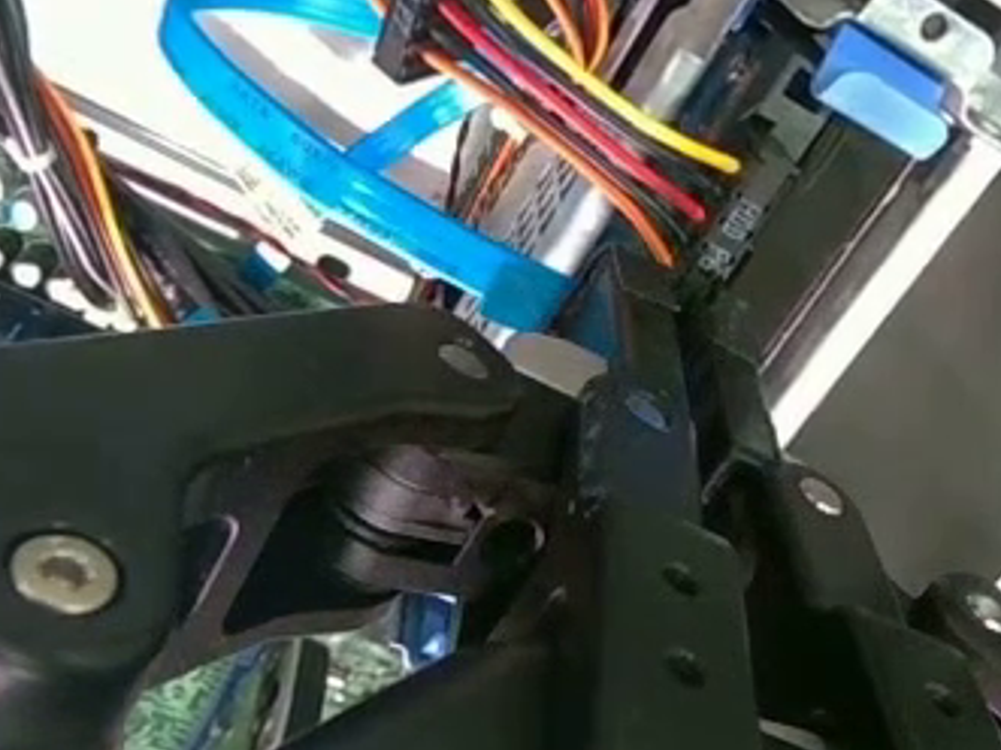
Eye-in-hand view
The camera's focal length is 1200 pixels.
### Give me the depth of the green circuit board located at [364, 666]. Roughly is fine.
376 mm.

